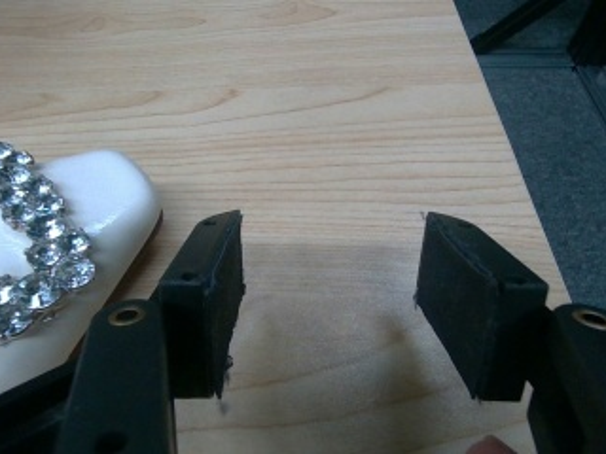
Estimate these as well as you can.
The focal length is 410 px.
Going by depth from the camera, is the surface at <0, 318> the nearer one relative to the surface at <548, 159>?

Yes

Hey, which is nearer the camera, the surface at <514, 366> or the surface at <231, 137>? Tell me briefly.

Should be the surface at <514, 366>.

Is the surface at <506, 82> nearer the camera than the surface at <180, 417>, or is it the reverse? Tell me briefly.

That's the surface at <180, 417>.

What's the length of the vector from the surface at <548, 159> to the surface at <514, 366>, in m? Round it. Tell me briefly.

The distance is about 0.91 m.

